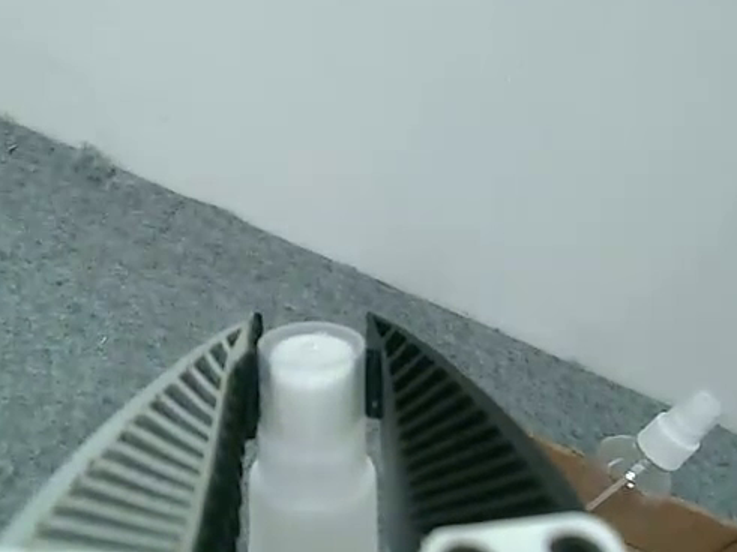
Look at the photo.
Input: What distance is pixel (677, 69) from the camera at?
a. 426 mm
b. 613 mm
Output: a
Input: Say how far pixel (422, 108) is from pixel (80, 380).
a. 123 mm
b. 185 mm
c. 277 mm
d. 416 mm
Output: c
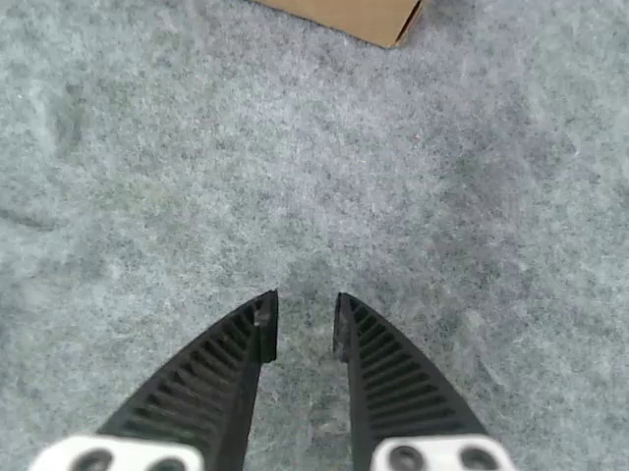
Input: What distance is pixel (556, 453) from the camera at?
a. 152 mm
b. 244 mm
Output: a
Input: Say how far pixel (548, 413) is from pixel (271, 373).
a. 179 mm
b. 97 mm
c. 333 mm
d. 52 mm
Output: b
